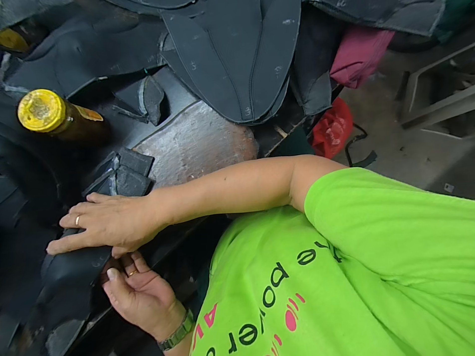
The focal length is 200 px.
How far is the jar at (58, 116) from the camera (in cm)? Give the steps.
Edges: (18, 104), (110, 131)
Physical size: about 15.6 cm
Size in pixels = sqrt((110 - 18)^2 + (131 - 104)^2) = 96 px
Depth = focal length * physical size / size in pixels = 200 * 15.6 / 96 = 32.5 cm
